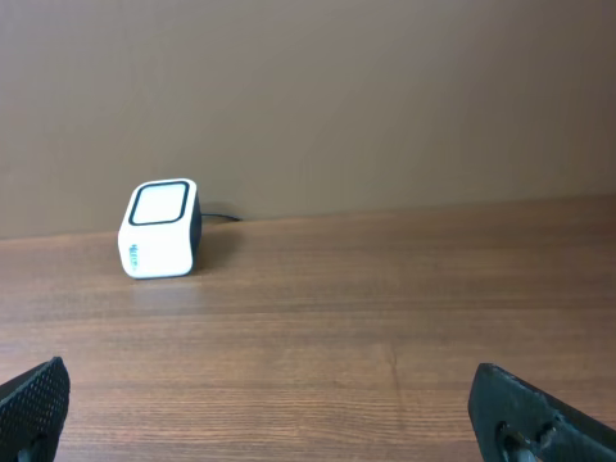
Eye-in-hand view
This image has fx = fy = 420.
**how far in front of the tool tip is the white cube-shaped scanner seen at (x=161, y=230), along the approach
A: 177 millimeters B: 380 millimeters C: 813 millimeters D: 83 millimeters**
B

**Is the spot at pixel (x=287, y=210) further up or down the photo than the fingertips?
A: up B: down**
A

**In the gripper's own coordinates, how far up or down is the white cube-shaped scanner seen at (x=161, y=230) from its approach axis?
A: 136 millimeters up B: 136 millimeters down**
B

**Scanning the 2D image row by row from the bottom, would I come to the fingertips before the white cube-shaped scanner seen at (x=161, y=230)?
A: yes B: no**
A

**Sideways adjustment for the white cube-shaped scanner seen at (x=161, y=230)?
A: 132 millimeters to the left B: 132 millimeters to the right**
A

